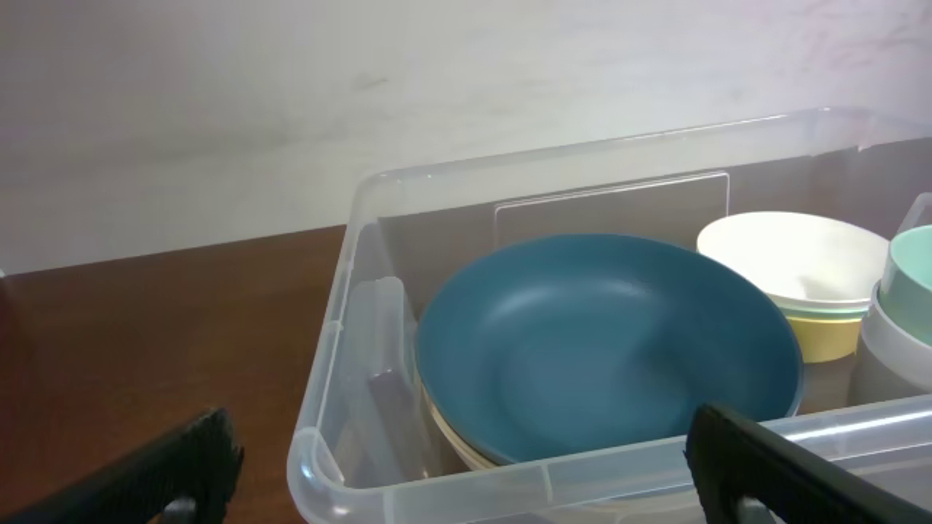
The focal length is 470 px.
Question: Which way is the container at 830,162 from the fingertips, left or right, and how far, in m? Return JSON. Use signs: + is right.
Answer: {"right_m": 0.289}

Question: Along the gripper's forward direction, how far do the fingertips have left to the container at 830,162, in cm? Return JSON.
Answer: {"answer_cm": 30.1}

